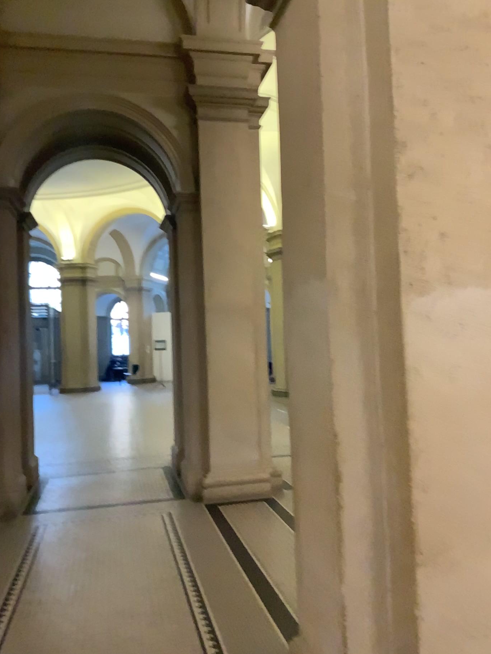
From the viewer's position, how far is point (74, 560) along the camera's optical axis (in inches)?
164

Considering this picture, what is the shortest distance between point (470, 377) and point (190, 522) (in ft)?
11.6

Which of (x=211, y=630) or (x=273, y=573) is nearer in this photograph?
(x=211, y=630)

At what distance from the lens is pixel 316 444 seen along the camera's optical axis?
88.3 inches

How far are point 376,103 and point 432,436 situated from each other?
1.17 metres

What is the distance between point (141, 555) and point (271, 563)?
960mm

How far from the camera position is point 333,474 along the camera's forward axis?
209cm

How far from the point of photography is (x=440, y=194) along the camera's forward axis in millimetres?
1989

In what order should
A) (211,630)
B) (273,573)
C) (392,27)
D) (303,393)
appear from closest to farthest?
(392,27) → (303,393) → (211,630) → (273,573)

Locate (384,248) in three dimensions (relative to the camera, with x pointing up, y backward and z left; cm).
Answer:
(28, -202, -49)

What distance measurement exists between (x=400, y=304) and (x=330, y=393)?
1.33ft

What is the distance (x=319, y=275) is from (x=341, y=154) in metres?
0.47

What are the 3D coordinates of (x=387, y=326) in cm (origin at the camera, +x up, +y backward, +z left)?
(0, -206, -51)

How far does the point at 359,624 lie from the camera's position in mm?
2044

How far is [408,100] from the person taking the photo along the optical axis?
1974 millimetres

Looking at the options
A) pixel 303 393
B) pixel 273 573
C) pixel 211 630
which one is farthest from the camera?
pixel 273 573

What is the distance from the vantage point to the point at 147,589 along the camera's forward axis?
3672 millimetres

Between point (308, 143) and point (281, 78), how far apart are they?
0.98ft

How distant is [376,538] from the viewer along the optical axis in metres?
2.07

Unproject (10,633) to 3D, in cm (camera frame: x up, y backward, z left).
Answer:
(-168, -318, 130)

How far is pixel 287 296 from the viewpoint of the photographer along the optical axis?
2.42 metres

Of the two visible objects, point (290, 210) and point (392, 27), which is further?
point (290, 210)
